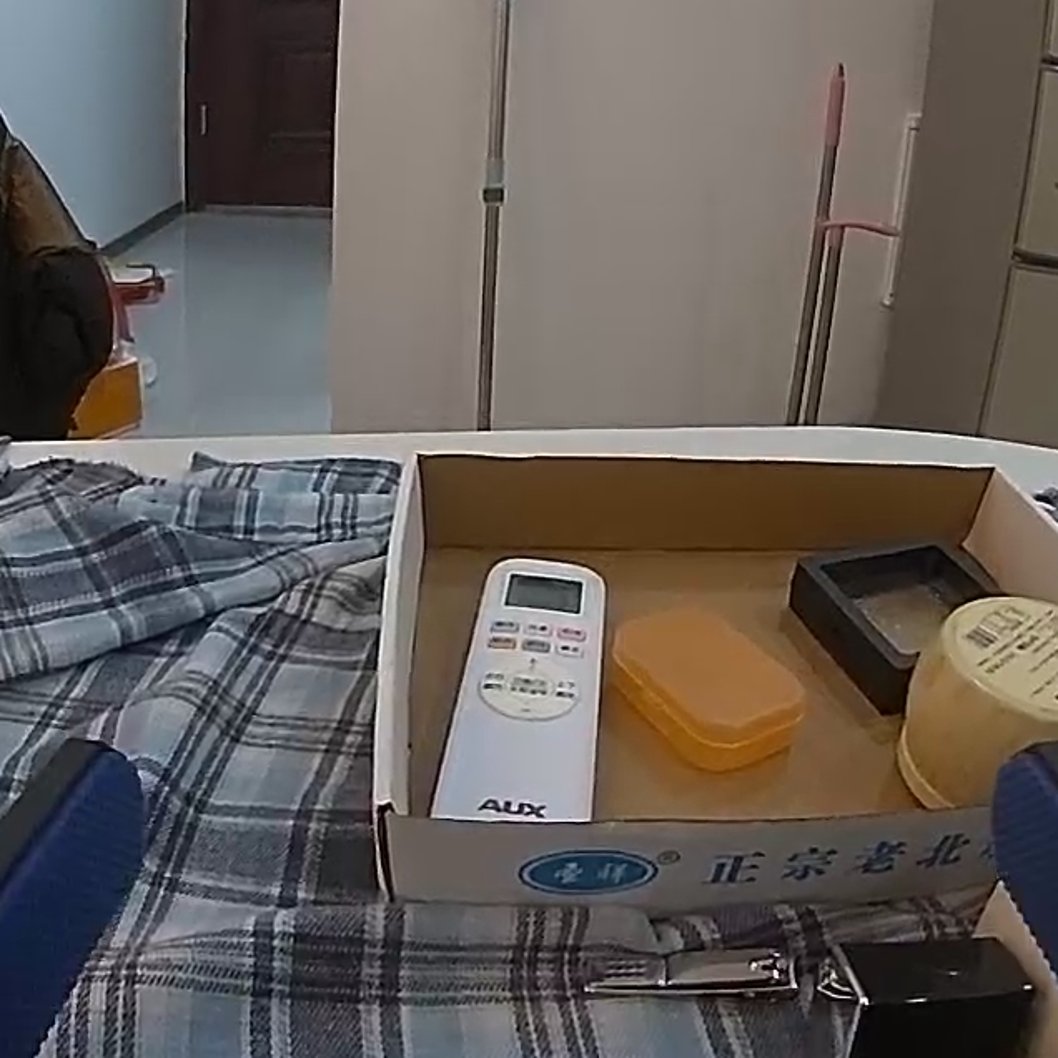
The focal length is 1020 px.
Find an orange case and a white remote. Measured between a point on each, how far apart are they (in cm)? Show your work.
Orange case: pixel (706, 686), depth ~ 29.7 cm
White remote: pixel (523, 686), depth ~ 29.3 cm
Gap across the image ~ 5.4 cm
Depth gap = 29.7 - 29.3 = 0.4 cm
Total distance = sqrt(gap across the image**2 + depth gap**2) = sqrt(5.4**2 + 0.4**2) = 5.4 cm
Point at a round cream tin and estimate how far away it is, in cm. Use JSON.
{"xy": [1030, 702], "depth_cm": 24.9}
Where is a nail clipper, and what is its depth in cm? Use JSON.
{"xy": [706, 977], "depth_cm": 21.3}
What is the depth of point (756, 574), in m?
0.385
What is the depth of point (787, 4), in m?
1.486
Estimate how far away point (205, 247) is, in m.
3.689
